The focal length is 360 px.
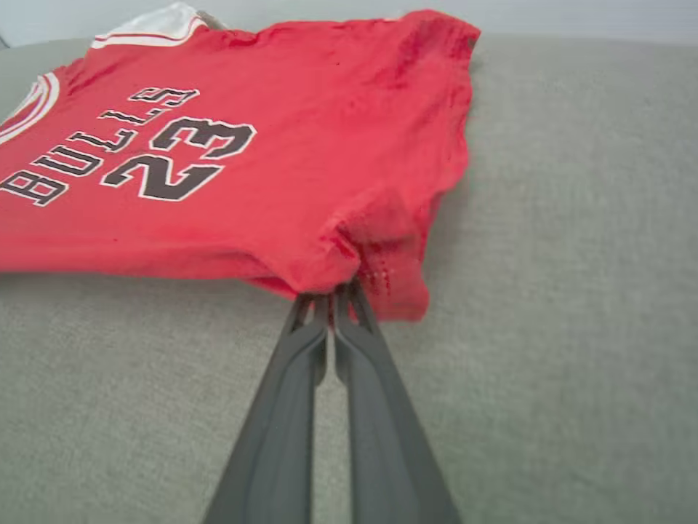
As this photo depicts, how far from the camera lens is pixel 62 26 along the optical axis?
60.8cm

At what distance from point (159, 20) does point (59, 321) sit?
0.39 metres

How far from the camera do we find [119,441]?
155 millimetres

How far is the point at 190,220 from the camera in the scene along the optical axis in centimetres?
19.1

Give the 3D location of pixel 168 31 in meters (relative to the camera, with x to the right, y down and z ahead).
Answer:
(-0.208, -0.266, 0.390)

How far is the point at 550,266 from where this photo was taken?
0.19 metres

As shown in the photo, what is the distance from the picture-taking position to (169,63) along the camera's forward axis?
34.7cm

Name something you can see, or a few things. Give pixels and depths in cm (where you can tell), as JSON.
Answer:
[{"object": "garment", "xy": [81, 239], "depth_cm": 18.1}, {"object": "red hem", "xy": [371, 254]}]

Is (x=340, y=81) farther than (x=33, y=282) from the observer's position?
Yes

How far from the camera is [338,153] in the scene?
232mm

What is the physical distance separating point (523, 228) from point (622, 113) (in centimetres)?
15.0

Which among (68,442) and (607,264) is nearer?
(68,442)

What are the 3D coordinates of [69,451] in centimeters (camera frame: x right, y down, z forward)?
(-12.9, 8.8, 15.4)

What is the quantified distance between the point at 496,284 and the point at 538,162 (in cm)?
10.1

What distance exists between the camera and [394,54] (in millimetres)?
298

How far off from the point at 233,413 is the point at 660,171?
0.29m

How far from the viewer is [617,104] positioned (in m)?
0.27

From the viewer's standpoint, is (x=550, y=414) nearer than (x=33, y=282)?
Yes
